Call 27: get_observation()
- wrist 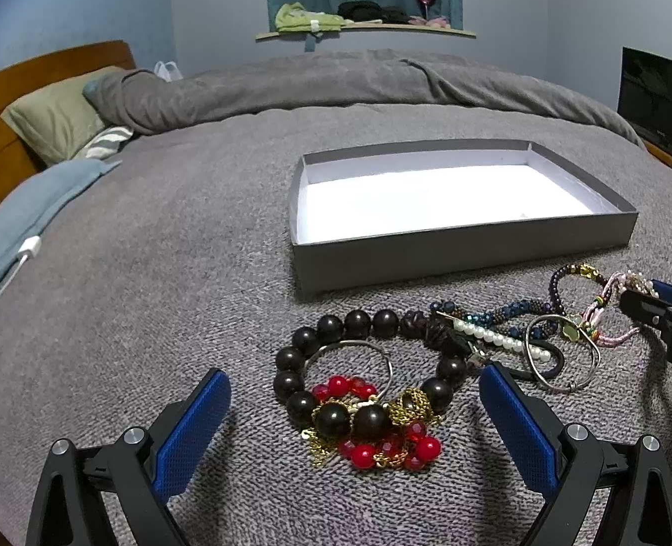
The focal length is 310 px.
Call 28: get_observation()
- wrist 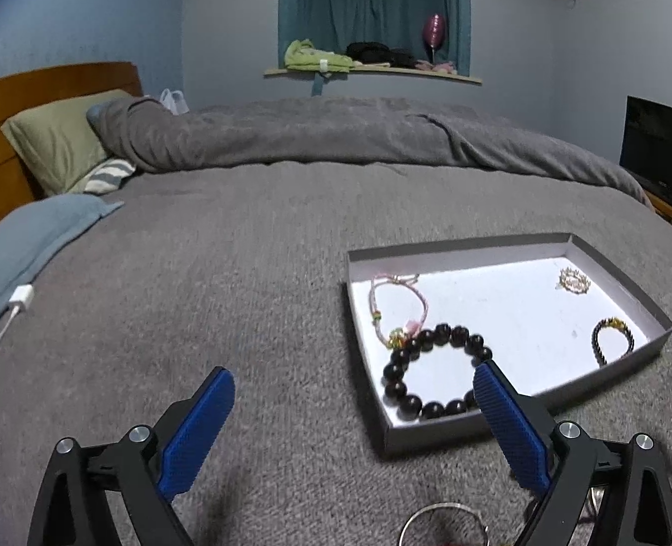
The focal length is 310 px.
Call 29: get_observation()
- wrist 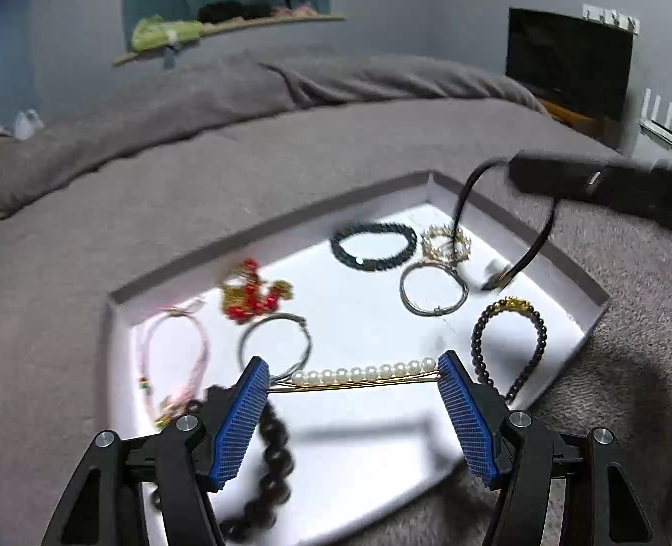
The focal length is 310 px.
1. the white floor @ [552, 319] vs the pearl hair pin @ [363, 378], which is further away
The white floor, I'd say.
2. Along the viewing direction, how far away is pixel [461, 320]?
Pixel [461, 320] sits about 179 millimeters away.
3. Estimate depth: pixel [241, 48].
Somewhere near 1619 millimeters.
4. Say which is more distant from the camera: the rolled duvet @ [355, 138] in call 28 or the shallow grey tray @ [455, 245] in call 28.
My answer is the rolled duvet.
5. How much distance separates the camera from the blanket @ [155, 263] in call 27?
Roughly 245 millimeters.
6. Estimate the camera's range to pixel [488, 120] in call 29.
524 millimeters or so.
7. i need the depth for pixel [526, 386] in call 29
139 millimeters or so.
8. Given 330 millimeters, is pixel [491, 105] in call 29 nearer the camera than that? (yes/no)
no
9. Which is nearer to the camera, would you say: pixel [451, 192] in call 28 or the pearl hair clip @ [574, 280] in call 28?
That would be the pearl hair clip @ [574, 280] in call 28.
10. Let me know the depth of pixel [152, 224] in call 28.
Estimated at 471 millimeters.
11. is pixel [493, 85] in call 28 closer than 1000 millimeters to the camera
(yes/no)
no
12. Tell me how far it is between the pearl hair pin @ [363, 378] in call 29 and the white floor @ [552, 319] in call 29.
Somewhere around 146 millimeters.
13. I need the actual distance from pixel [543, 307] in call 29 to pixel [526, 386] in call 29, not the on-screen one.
Approximately 66 millimeters.
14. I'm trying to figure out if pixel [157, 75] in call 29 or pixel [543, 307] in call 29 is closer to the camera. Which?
Pixel [543, 307] in call 29 is closest.
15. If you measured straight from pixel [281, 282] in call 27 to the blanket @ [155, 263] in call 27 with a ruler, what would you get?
135 millimeters or so.
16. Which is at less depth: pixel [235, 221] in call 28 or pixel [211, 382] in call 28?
It's pixel [211, 382] in call 28.
